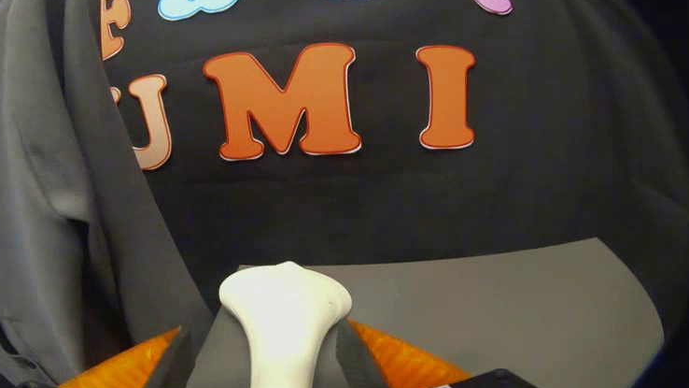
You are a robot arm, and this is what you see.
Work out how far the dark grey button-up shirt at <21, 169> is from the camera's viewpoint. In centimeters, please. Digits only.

9.3

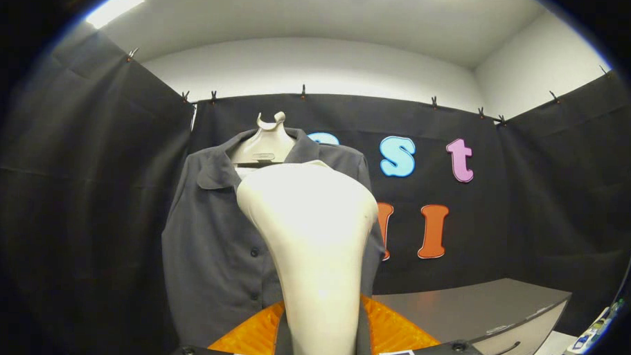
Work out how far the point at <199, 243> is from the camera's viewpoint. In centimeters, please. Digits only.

39.0

